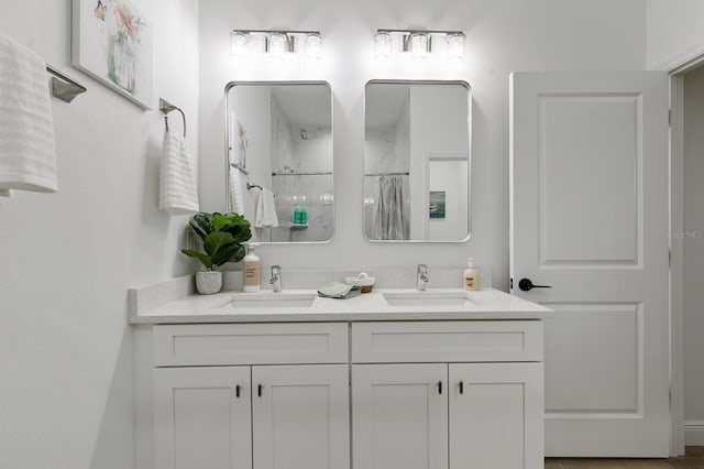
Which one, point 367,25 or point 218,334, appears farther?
point 367,25

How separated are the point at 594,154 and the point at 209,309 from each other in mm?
1919

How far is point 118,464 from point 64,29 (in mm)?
1387

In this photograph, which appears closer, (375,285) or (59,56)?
(59,56)

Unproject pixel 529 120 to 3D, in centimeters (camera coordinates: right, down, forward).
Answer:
(88, -56, 184)

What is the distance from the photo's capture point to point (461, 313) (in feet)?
4.55

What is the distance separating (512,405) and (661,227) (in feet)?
3.96

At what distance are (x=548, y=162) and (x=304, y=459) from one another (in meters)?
1.72

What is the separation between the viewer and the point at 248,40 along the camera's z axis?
1.92 m

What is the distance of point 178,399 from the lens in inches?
53.5

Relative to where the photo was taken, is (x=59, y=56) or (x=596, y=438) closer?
(x=59, y=56)

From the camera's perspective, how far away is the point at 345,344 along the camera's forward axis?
4.59 ft

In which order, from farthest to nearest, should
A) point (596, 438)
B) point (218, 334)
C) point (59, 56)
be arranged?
point (596, 438) > point (218, 334) > point (59, 56)

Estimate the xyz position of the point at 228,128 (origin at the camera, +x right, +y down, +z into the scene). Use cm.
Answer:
(-66, -56, 197)

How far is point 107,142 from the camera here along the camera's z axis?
1226 mm

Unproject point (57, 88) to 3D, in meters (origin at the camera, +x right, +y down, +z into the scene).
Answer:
(-0.79, -0.39, 0.99)

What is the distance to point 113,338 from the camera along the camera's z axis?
4.14 feet

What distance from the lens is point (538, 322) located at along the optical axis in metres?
1.40

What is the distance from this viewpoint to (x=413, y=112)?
1955mm

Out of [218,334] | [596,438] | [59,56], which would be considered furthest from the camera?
[596,438]

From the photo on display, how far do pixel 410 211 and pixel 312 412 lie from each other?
107 centimetres

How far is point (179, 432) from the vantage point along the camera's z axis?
53.4 inches

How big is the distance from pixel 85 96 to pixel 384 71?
53.4 inches
